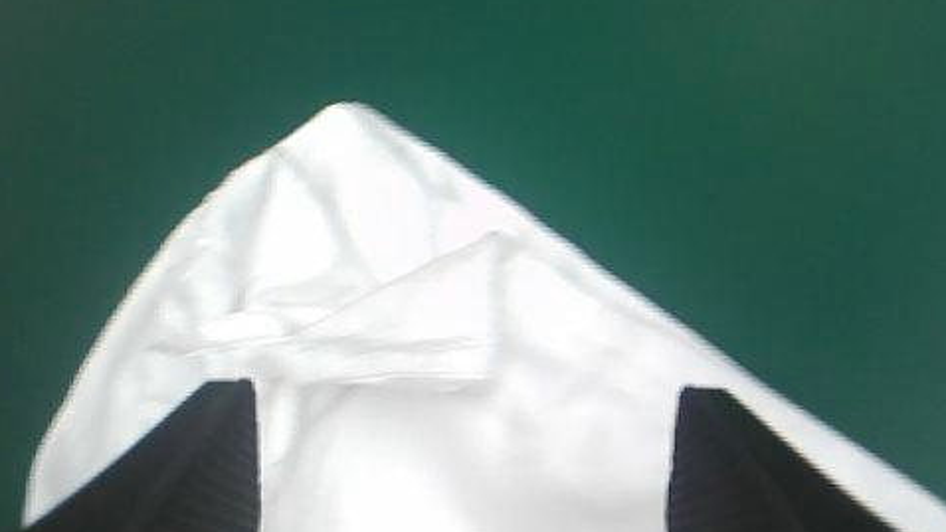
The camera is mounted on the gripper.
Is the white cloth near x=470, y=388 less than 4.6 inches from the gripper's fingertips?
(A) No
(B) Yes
(A)
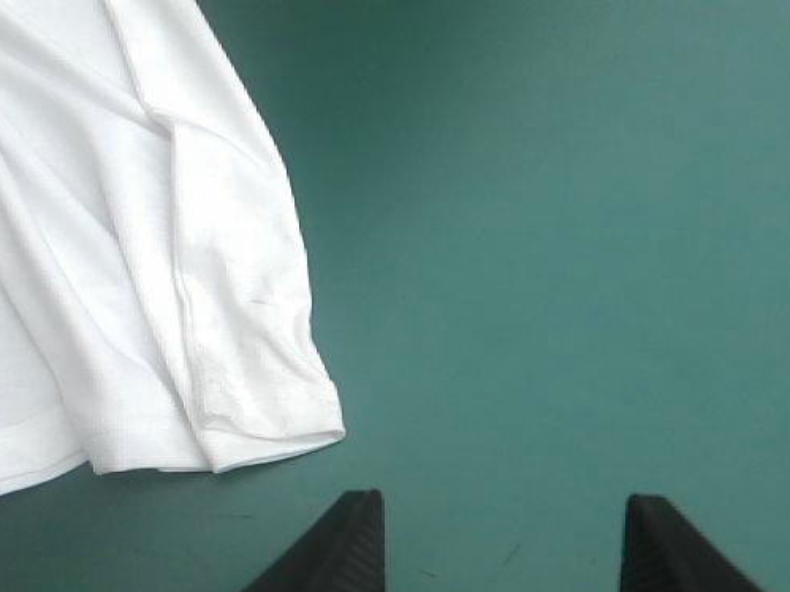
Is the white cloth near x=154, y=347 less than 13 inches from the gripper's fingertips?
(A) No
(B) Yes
(B)
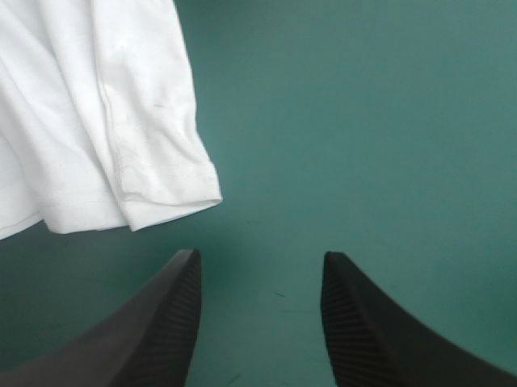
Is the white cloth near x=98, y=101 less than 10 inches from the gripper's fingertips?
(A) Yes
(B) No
(A)
